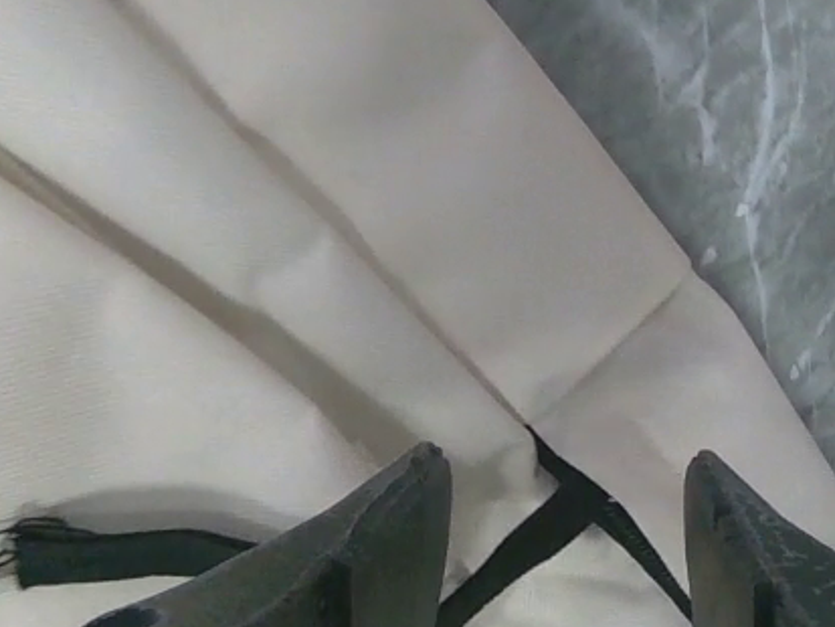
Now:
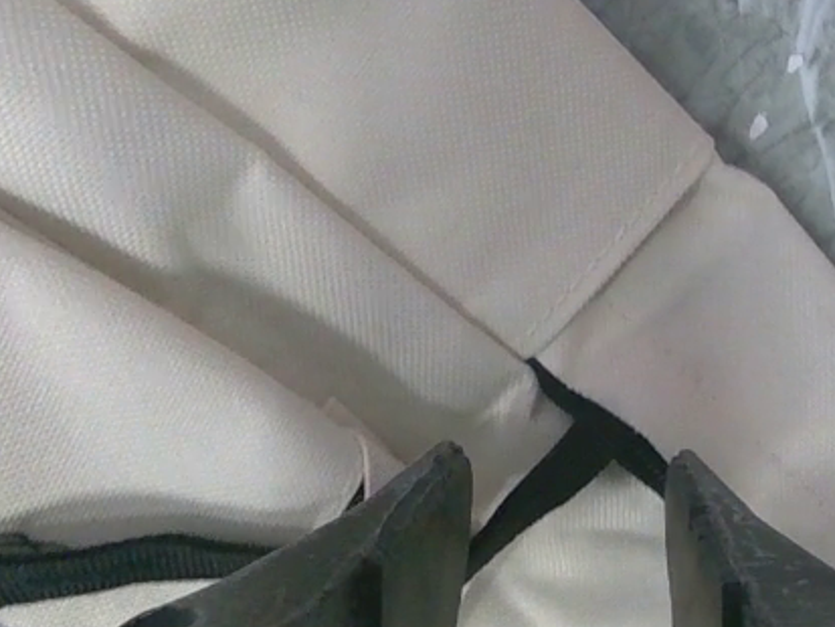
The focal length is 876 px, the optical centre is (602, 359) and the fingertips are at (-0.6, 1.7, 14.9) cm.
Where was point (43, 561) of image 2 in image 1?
[77, 544]
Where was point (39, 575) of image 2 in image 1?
[71, 557]
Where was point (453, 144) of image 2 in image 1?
[486, 241]
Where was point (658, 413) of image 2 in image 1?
[631, 483]
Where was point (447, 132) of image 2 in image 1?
[482, 231]
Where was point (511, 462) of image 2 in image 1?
[503, 517]
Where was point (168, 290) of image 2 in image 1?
[240, 325]
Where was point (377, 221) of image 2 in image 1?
[418, 293]
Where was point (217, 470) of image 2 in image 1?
[252, 477]
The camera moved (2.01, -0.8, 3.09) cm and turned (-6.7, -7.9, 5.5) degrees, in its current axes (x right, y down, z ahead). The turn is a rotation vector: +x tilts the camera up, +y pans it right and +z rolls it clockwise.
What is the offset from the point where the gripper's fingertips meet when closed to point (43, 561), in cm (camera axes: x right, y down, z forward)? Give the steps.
In image 1: (77, 544)
Lens distortion: small
Corrected for the turn = (77, 544) rotated by (6.7, 7.9, -5.5) degrees = (251, 470)
Disparity in x = 251 − 43 = 208 px
Pixels from centre = 251 − 602 = -351 px
Depth = (focal length × move right − pixels from centre × move ahead) ÷ disparity = (876 × 2.01 − (-351) × 3.09) ÷ 208 = (1760.76 − (-1084.59)) ÷ 208 = 2845.35 ÷ 208 = 13.7 cm
Right of the camera ≈ -8.9 cm
Down from the camera ≈ 3.2 cm
From the fingertips = (right, down, depth) − fingertips = (-8.9, 3.2, 13.7) − (-0.6, 1.7, 14.9) = (-8.3, 1.5, -1.2) cm
Would the fingertips close on that exact spot? no
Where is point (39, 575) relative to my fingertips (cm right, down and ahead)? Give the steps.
In image 1: (71, 557)
Lens distortion: small
Corrected for the turn = (71, 557) rotated by (6.7, 7.9, -5.5) degrees = (248, 482)
Disparity in x = 248 − 39 = 209 px
Pixels from centre = 248 − 602 = -354 px
Depth = (focal length × move right − pixels from centre × move ahead) ÷ disparity = (876 × 2.01 − (-354) × 3.09) ÷ 209 = (1760.76 − (-1093.86)) ÷ 209 = 2854.62 ÷ 209 = 13.7 cm
Right of the camera ≈ -9.0 cm
Down from the camera ≈ 3.4 cm
From the fingertips = (right, down, depth) − fingertips = (-9.0, 3.4, 13.7) − (-0.6, 1.7, 14.9) = (-8.4, 1.7, -1.2) cm
Would the fingertips close on that exact spot? no
